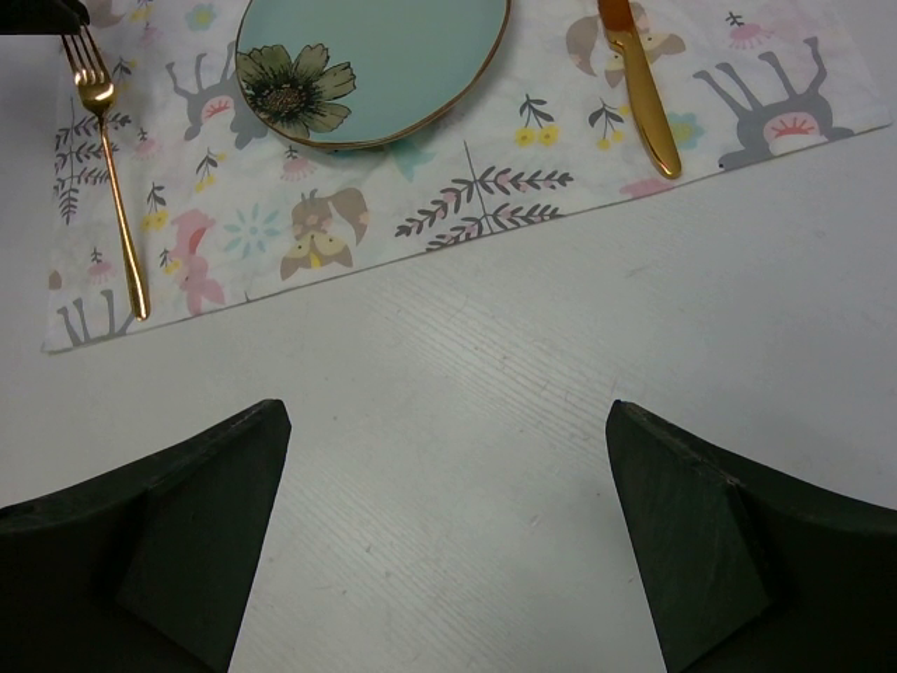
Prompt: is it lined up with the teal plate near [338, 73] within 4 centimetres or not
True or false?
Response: false

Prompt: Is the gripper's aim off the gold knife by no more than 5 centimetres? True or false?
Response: false

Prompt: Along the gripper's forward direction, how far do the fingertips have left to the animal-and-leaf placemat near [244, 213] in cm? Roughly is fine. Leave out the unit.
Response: 23

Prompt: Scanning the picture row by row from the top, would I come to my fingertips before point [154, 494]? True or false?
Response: true

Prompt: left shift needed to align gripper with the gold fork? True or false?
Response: true

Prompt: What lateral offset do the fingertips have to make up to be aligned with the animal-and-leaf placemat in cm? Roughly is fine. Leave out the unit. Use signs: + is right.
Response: -14

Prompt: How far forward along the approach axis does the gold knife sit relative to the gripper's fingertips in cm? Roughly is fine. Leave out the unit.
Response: 22

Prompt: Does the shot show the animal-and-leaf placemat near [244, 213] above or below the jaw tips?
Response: above

